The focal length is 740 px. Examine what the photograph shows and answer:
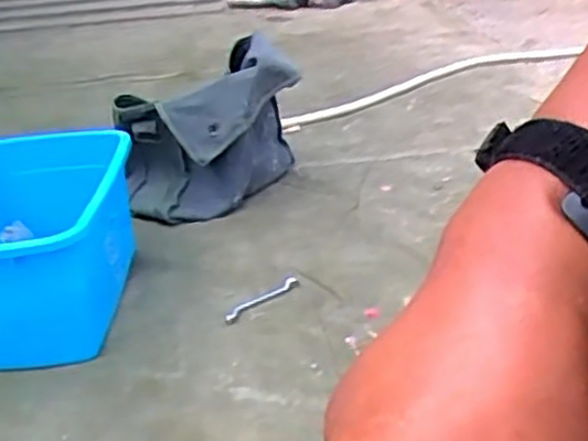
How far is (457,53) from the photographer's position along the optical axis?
209.1 cm

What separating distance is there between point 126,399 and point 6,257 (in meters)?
0.233

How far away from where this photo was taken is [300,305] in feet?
3.614

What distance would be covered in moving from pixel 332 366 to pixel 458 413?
75.6 centimetres

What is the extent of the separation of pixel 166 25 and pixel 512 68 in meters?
1.348

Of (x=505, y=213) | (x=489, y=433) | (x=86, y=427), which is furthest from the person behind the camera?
(x=86, y=427)

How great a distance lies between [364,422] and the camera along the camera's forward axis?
23.8cm

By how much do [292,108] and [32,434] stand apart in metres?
1.066

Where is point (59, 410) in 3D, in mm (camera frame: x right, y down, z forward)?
(-294, 238, 918)

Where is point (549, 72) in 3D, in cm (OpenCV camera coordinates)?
(64.1, -37.2, 189.0)

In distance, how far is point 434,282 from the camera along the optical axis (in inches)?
10.57

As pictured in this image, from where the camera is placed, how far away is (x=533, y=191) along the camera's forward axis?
25.3 cm

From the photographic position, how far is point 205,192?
137.4 centimetres

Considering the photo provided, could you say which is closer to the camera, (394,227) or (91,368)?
(91,368)

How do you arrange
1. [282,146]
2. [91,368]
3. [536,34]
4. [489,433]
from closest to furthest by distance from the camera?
1. [489,433]
2. [91,368]
3. [282,146]
4. [536,34]

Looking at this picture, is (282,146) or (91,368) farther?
(282,146)

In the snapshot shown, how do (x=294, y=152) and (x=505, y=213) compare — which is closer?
(x=505, y=213)

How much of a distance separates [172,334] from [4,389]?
9.18 inches

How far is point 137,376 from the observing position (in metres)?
0.973

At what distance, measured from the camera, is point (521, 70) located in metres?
1.921

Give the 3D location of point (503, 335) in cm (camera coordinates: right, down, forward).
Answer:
(6.5, 3.6, 23.3)

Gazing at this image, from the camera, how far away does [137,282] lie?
1.183 metres

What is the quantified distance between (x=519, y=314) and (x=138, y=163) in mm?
1257
